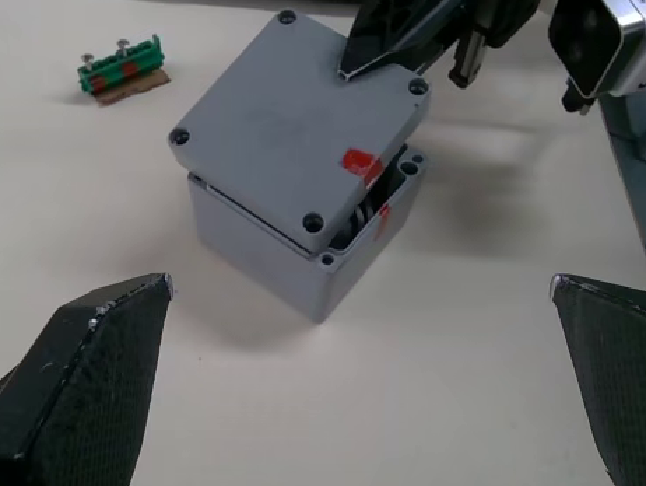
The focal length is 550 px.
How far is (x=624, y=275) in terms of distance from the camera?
0.257 m

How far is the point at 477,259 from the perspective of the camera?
0.840 feet

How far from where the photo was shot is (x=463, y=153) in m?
0.296

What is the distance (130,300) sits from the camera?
8.2 centimetres

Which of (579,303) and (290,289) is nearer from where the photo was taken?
(579,303)

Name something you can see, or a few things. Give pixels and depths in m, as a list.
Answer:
- lid [297,123]: 0.199 m
- box [280,250]: 0.200 m

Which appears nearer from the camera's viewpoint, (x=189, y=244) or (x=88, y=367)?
(x=88, y=367)

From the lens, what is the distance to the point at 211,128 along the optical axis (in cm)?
19.7

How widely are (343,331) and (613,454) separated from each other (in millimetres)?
154

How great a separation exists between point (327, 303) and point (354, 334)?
0.023 m

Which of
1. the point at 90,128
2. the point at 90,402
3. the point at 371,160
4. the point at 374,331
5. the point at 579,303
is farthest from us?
the point at 90,128

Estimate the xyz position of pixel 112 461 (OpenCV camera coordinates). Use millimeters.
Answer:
(-28, 29, 72)

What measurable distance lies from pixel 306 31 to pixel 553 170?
0.507 feet

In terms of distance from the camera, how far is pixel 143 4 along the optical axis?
13.95 inches

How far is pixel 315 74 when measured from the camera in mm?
209

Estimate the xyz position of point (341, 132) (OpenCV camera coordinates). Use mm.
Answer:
(7, -39, 197)

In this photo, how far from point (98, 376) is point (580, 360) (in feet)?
0.251

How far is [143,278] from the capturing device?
97mm
